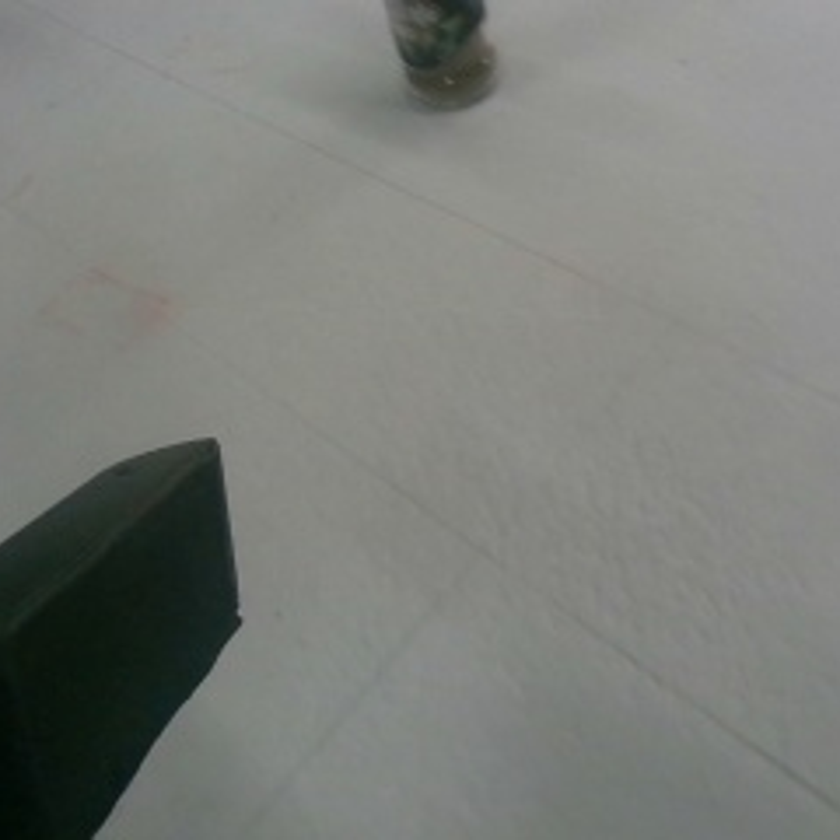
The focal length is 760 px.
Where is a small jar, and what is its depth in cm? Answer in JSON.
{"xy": [449, 57], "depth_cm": 28.8}
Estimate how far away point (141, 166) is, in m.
0.31
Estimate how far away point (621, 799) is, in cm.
16.3
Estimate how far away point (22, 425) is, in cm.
24.1
